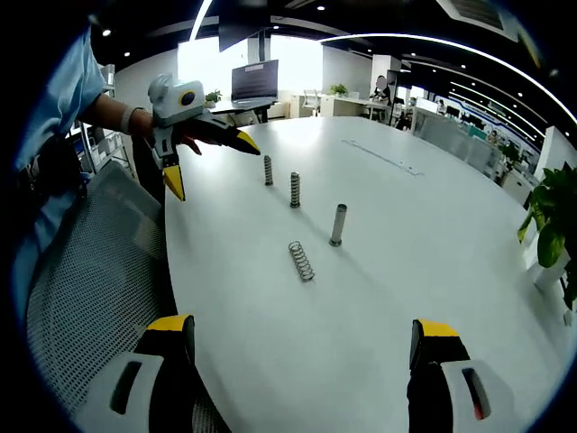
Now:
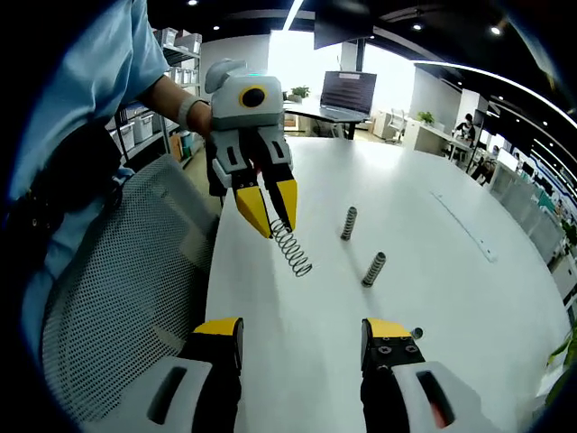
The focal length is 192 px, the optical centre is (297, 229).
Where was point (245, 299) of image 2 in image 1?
[200, 248]
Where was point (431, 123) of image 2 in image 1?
[345, 93]
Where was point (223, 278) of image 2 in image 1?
[178, 241]
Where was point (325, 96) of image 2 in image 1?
[235, 92]
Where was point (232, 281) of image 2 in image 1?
[186, 240]
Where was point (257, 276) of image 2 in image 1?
[205, 229]
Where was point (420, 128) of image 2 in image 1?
[335, 100]
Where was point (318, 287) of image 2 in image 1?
[257, 220]
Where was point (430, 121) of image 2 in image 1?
[344, 92]
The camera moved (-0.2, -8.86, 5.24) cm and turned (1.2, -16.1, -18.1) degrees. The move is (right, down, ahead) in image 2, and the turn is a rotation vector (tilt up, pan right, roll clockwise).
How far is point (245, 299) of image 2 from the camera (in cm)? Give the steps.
Match in image 1: (200, 248)
Lens distortion: too large to triangulate
Estimated depth: about 22.2 cm
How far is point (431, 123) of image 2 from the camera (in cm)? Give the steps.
Match in image 1: (345, 93)
Lens distortion: too large to triangulate
Estimated depth: about 286.7 cm
